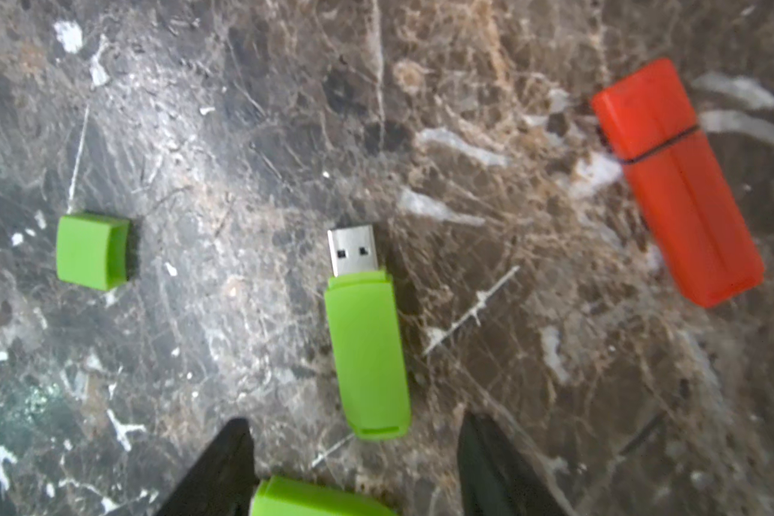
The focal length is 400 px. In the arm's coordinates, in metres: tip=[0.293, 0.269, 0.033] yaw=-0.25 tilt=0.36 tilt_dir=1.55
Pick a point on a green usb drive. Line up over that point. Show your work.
Green usb drive: pixel (357, 295)
Going straight down, the gripper lands at: (365, 402)
Gap right in the picture ≈ -0.003 m
Gap up in the picture ≈ 0.028 m
Picture right, in the arm's axes = (cos(yaw), sin(yaw)) = (cos(-0.25), sin(-0.25)) = (0.969, -0.247)
Picture up, in the arm's axes = (-sin(yaw), cos(yaw)) = (0.247, 0.969)
Move = gap right × picture right + gap up × picture up = -0.003 × (0.969, -0.247) + 0.028 × (0.247, 0.969) = (0.004, 0.028) m
Goal = tip + move = (0.293, 0.269) + (0.004, 0.028) = (0.297, 0.297) m
Distance to move = √(0.004² + 0.028²) = 0.028 m
Lined up to begin with (within 0.02 m)? 0.028 ≥ 0.02, so no
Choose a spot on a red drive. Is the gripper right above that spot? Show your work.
Red drive: pixel (646, 115)
Going straight down, the gripper lands at: (365, 402)
Gap right in the picture ≈ 0.064 m
Gap up in the picture ≈ 0.071 m
Picture right, in the arm's axes = (cos(yaw), sin(yaw)) = (cos(-0.25), sin(-0.25)) = (0.969, -0.247)
Picture up, in the arm's axes = (-sin(yaw), cos(yaw)) = (0.247, 0.969)
Move = gap right × picture right + gap up × picture up = 0.064 × (0.969, -0.247) + 0.071 × (0.247, 0.969) = (0.080, 0.053) m
Goal = tip + move = (0.293, 0.269) + (0.080, 0.053) = (0.373, 0.322) m
Distance to move = √(0.080² + 0.053²) = 0.096 m
Lined up (within 0.02 m)? 0.096 ≥ 0.02, so no
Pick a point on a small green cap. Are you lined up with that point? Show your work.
Small green cap: pixel (89, 237)
Going straight down, the gripper lands at: (365, 402)
Gap right in the picture ≈ -0.078 m
Gap up in the picture ≈ 0.040 m
Picture right, in the arm's axes = (cos(yaw), sin(yaw)) = (cos(-0.25), sin(-0.25)) = (0.969, -0.247)
Picture up, in the arm's axes = (-sin(yaw), cos(yaw)) = (0.247, 0.969)
Move = gap right × picture right + gap up × picture up = -0.078 × (0.969, -0.247) + 0.040 × (0.247, 0.969) = (-0.066, 0.058) m
Goal = tip + move = (0.293, 0.269) + (-0.066, 0.058) = (0.227, 0.327) m
Distance to move = √((-0.066)² + 0.058²) = 0.088 m
Lined up (within 0.02 m)? 0.088 ≥ 0.02, so no
